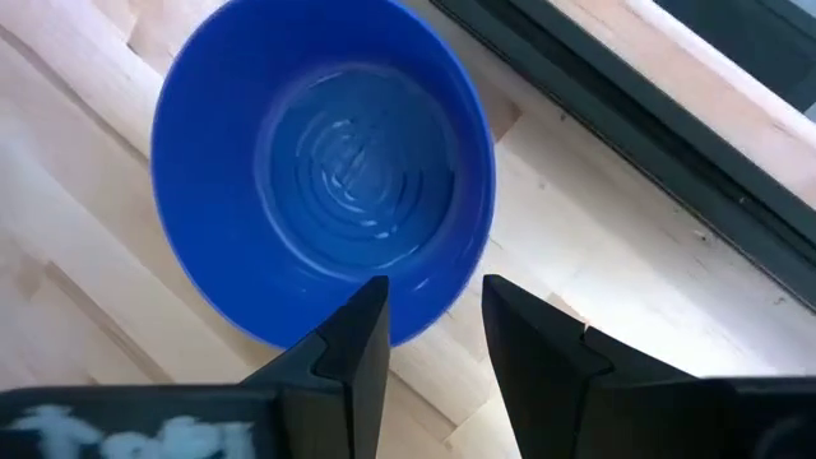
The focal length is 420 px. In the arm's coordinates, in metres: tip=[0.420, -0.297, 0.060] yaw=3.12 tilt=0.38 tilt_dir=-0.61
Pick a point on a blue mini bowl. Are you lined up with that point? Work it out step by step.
Blue mini bowl: pixel (324, 180)
Spot straight below the gripper: (468, 269)
Gap right in the picture ≈ -0.067 m
Gap up in the picture ≈ 0.028 m
Picture right, in the arm's axes = (cos(yaw), sin(yaw)) = (cos(3.12), sin(3.12)) = (-1.000, 0.022)
Picture up, in the arm's axes = (-sin(yaw), cos(yaw)) = (-0.022, -1.000)
Move = gap right * picture right + gap up * picture up = -0.067 * (-1.000, 0.022) + 0.028 * (-0.022, -1.000) = (0.066, -0.029) m
New position = tip + move = (0.420, -0.297) + (0.066, -0.029) = (0.486, -0.326) m
Length of the move = sqrt(0.066^2 + (-0.029)^2) = 0.072 m
Lined up (within 0.02 m)? 0.072 >= 0.02, so no
